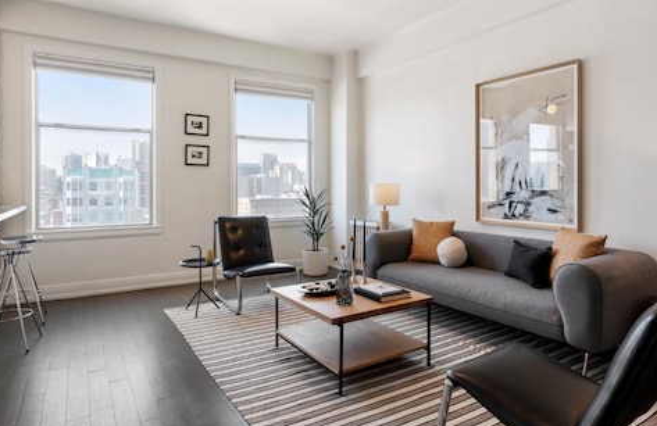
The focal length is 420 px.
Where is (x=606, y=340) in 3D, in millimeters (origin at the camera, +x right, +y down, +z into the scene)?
(1581, 728, 2425)

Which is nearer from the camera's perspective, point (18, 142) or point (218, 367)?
point (218, 367)

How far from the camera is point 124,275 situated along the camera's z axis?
476 centimetres

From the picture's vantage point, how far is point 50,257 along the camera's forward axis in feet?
14.4

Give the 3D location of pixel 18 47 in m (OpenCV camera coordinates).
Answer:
(-3.10, -1.65, 4.21)

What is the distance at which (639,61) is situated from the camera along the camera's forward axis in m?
3.00

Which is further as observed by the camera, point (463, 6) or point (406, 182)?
point (406, 182)

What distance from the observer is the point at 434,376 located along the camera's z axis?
2594mm

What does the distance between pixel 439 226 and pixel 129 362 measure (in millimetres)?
2884

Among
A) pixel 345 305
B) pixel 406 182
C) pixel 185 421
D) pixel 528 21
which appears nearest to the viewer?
pixel 185 421

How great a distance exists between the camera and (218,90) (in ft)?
17.3

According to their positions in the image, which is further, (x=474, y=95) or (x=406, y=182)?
(x=406, y=182)

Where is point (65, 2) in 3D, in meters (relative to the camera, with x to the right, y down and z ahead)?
(-2.64, -2.13, 4.24)

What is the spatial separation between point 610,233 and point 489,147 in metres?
1.30

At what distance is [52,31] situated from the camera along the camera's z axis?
14.0ft

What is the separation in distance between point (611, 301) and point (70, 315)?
4223mm

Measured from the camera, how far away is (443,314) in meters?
3.81

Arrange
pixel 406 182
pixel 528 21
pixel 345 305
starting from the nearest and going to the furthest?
pixel 345 305 → pixel 528 21 → pixel 406 182

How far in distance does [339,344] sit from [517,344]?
3.33 feet

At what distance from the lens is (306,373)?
2652mm

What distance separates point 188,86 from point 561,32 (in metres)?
3.94

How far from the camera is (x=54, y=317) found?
12.4 ft

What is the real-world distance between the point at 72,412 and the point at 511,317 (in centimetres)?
268
